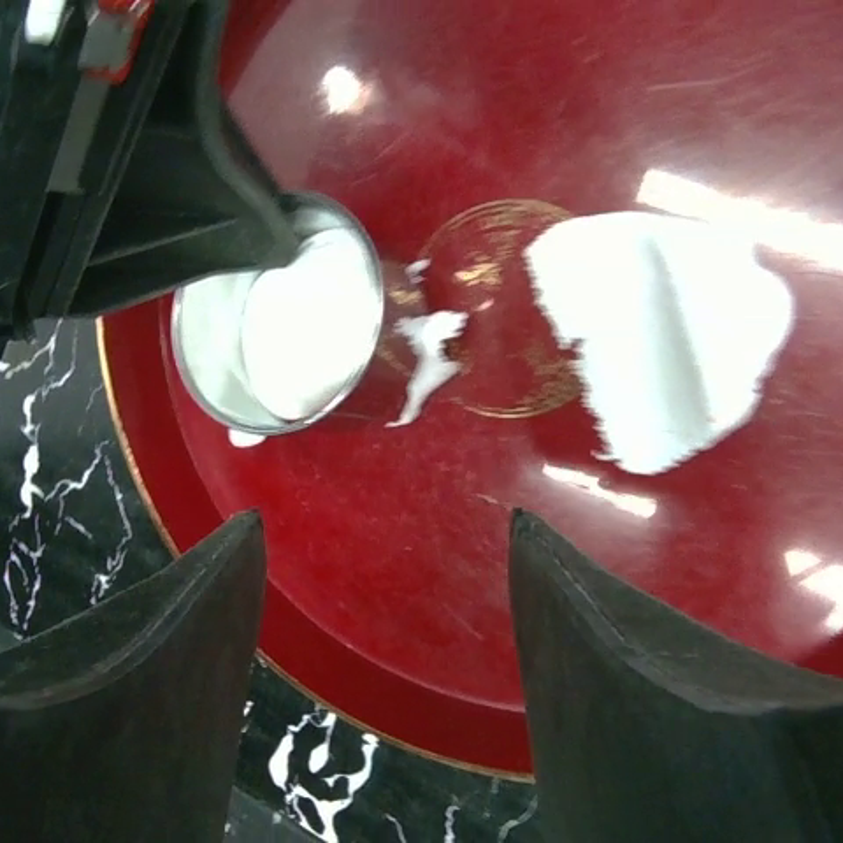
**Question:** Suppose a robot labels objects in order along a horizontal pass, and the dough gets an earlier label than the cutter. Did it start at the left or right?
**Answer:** right

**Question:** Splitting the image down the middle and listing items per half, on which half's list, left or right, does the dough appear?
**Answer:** right

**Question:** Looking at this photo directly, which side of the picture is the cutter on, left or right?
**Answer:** left

